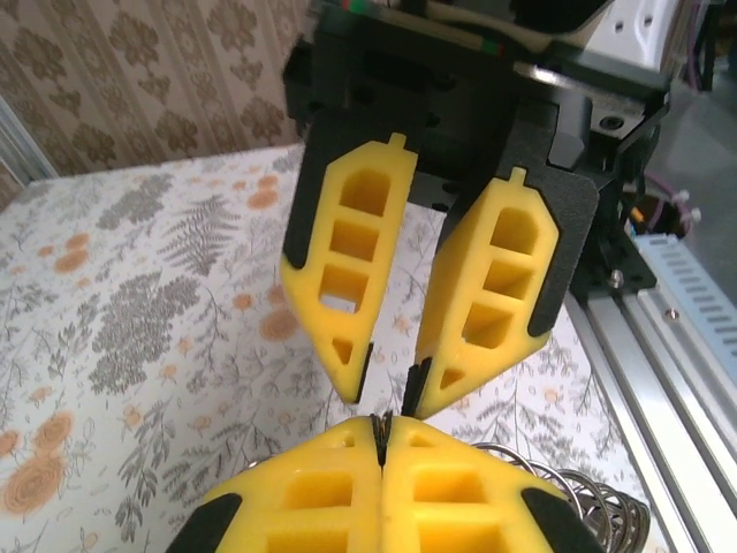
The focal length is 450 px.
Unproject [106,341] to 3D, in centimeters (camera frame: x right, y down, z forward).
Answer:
(-25.8, 6.2, 43.2)

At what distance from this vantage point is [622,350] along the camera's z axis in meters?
0.350

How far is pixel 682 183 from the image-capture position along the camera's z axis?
48.4 cm

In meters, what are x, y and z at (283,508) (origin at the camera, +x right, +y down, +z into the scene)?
(-0.013, 0.033, 0.064)

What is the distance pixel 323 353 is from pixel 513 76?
81 mm

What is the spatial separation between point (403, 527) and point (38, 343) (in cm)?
51.3

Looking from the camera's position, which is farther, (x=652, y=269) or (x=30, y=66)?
(x=30, y=66)

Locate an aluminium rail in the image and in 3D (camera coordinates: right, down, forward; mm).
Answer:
(679, 334), at (244, 46, 352)

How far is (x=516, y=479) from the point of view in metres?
0.067

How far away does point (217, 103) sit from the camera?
2.222 feet

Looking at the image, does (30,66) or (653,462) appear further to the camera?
(30,66)

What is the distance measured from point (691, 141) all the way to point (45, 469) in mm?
738

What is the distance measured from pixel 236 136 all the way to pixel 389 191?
0.681 metres

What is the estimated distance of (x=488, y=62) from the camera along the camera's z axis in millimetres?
107

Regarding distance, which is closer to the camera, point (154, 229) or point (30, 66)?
point (154, 229)

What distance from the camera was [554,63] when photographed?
4.37 inches

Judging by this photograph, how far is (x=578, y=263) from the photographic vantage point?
1.349 ft

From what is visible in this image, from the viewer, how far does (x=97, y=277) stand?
0.507 metres
